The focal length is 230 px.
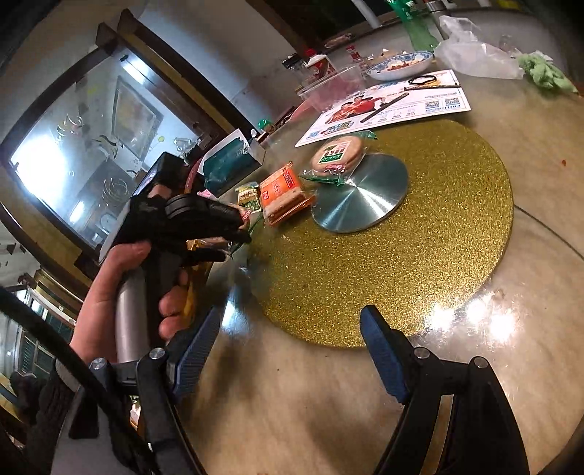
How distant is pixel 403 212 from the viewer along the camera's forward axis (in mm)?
180

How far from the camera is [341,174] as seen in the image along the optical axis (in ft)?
0.779

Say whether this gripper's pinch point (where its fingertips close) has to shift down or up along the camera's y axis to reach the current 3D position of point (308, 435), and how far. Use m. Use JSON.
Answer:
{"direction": "down", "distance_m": 0.112}

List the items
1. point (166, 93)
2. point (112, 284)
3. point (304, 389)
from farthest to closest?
point (166, 93) → point (304, 389) → point (112, 284)

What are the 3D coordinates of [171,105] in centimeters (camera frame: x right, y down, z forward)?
(-91.3, -109.2, 129.7)

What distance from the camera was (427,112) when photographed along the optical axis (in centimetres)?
22.2

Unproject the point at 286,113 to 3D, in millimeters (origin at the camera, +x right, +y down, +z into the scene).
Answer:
(-12, -443, 653)

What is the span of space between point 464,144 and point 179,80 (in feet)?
6.015

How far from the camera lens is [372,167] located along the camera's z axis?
231 mm

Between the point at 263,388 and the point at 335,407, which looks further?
the point at 263,388

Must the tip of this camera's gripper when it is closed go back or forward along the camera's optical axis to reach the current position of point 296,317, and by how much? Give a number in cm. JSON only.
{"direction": "forward", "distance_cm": 6.3}

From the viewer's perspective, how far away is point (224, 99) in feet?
4.733

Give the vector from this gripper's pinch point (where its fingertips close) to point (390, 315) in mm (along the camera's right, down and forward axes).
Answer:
(69, 11, 11)

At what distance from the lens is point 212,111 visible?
1433 millimetres

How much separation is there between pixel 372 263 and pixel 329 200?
10.2cm

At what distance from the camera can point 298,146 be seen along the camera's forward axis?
393 millimetres

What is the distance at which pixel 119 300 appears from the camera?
12.3 cm

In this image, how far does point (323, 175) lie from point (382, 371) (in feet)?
0.738

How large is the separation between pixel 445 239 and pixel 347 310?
9.4 centimetres

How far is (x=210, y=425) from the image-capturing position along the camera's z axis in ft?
0.616

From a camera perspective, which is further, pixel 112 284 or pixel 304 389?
pixel 304 389

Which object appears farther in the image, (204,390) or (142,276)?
(204,390)

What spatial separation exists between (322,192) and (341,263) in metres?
0.107

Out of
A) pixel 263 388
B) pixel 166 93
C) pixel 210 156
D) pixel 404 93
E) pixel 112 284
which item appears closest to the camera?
pixel 112 284

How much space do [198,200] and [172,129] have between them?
162.6cm

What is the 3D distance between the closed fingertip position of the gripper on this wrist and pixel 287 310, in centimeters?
7.8

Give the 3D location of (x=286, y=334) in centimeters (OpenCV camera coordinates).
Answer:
(-0.3, 8.5, 21.0)
